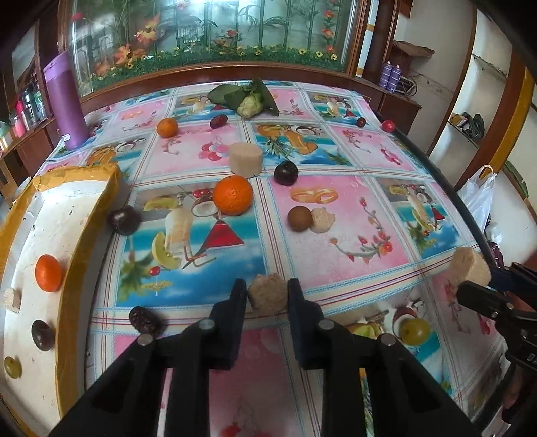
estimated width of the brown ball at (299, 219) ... 2.1 cm
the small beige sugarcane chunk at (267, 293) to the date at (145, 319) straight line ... 8.1 cm
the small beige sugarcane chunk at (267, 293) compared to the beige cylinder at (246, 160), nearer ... the small beige sugarcane chunk
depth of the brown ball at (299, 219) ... 16.4 cm
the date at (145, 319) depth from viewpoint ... 10.7 cm
